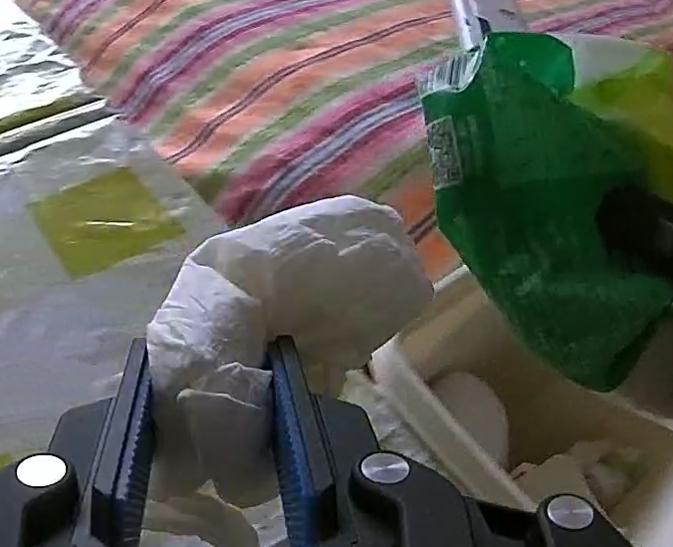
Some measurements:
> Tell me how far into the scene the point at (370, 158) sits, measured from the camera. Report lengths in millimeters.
The distance from the camera to the point at (370, 158) is 326 millimeters.
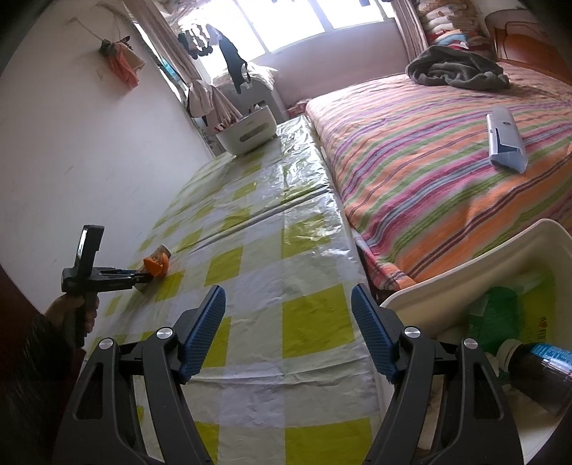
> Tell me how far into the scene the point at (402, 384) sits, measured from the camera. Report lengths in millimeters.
The distance from the camera to the point at (402, 384) is 49 millimeters.
